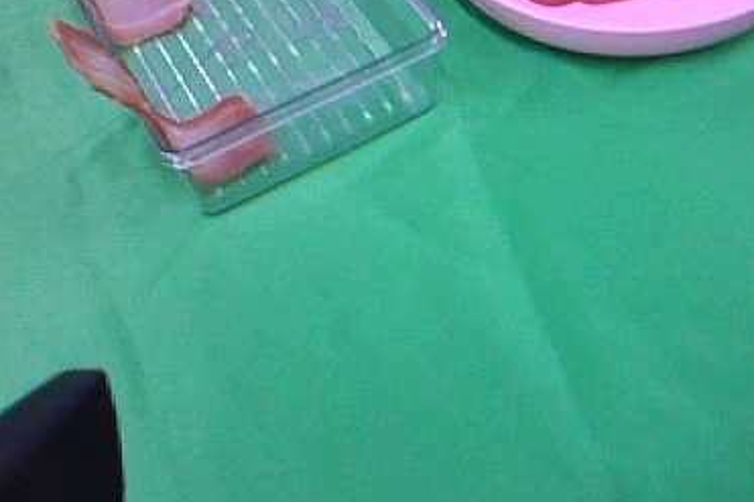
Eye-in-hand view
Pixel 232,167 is 29 millimeters above the table.
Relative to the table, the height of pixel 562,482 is 0 millimeters.
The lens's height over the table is 358 millimeters.
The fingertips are 243 millimeters off the table.
